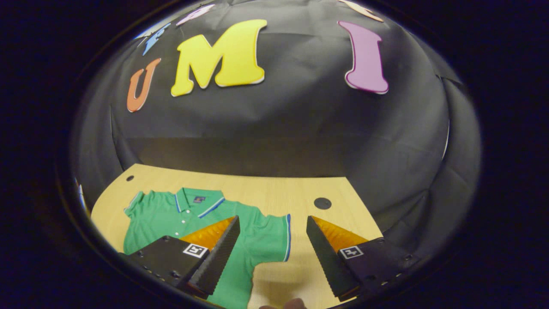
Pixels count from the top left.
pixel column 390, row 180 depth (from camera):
16.5in.
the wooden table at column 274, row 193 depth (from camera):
16.8in.
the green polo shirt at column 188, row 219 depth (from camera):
11.1in.
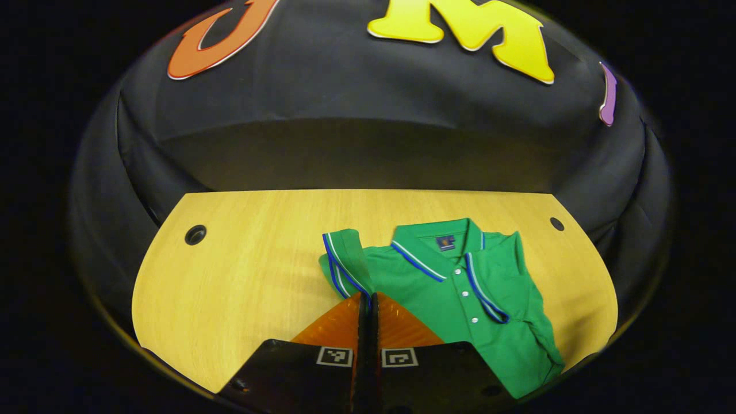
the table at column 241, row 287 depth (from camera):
7.6in.
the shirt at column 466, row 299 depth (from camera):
7.6in.
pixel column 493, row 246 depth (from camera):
10.0in.
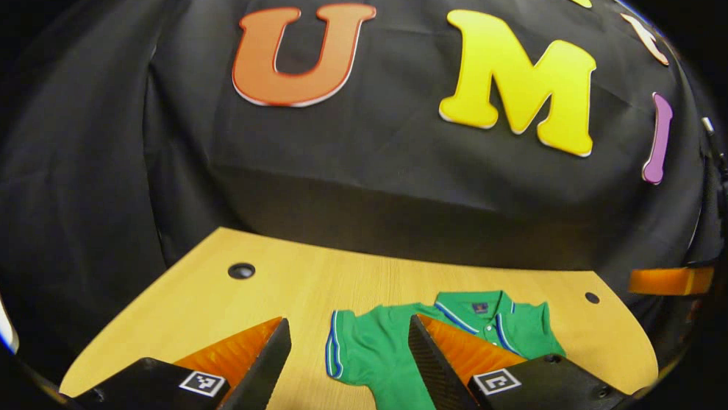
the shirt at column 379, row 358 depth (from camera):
9.7in.
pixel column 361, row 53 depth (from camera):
12.6in.
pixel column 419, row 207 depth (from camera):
16.9in.
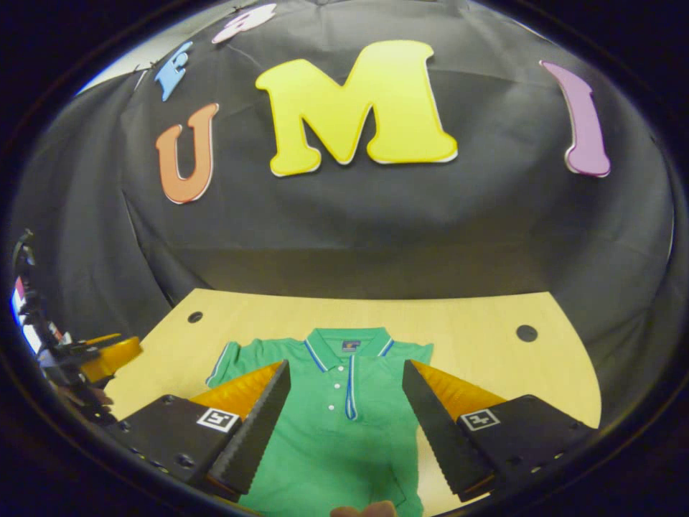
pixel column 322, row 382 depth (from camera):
13.8in.
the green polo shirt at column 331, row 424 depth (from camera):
10.5in.
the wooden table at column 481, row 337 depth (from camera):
15.2in.
